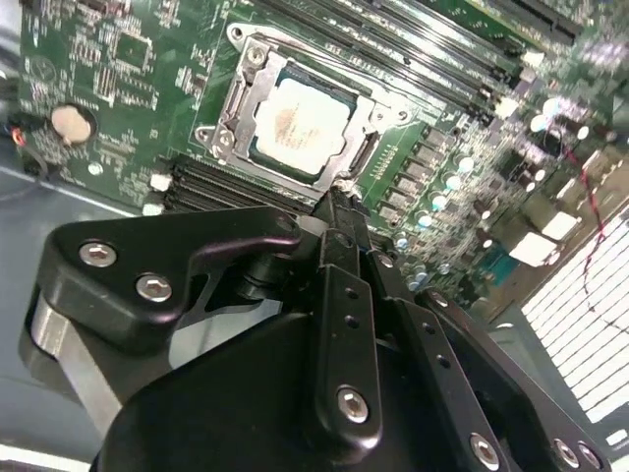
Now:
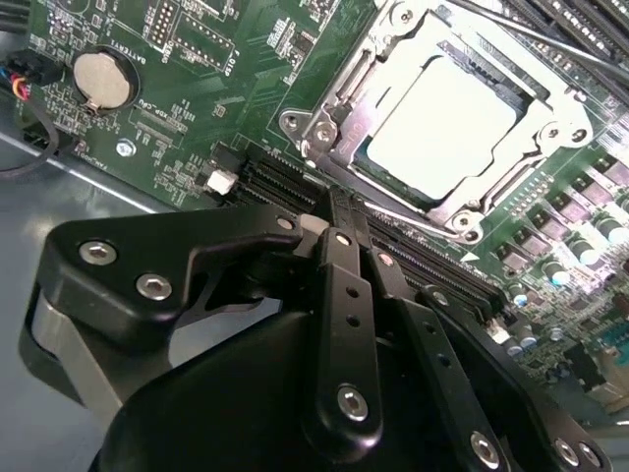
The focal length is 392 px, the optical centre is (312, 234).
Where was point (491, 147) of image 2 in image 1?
[341, 133]
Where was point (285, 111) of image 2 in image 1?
[198, 128]
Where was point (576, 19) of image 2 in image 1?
[372, 41]
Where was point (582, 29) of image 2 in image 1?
[377, 47]
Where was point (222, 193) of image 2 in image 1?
[163, 190]
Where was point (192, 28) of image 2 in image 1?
[125, 82]
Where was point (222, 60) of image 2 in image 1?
[149, 100]
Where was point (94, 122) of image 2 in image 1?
[71, 154]
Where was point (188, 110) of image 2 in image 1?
[133, 136]
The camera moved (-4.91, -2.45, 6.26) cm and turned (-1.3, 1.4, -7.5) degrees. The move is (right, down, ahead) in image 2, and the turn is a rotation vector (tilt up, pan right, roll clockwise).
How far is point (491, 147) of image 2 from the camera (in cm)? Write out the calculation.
Same point in image 1: (341, 133)
Lens distortion: small
Corrected for the turn = (341, 133) rotated by (1.3, -1.4, 7.5) degrees = (345, 128)
Disparity in x = 345 - 491 = -146 px
Pixels from centre = 345 - 312 = 33 px
Depth = (focal length · move right - pixels from centre · move ahead) / disparity = (392 · (-4.91) - 33 · 6.26) / (-146) = (-1924.72 - 206.58) / (-146) = -2131.3 / (-146) = 14.6 cm
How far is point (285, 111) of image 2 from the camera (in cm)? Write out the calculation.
Same point in image 1: (198, 128)
Lens distortion: small
Corrected for the turn = (198, 128) rotated by (1.3, -1.4, 7.5) degrees = (202, 103)
Disparity in x = 202 - 285 = -83 px
Pixels from centre = 202 - 312 = -110 px
Depth = (focal length · move right - pixels from centre · move ahead) / disparity = (392 · (-4.91) - (-110) · 6.26) / (-83) = (-1924.72 - (-688.6)) / (-83) = -1236.12 / (-83) = 14.9 cm
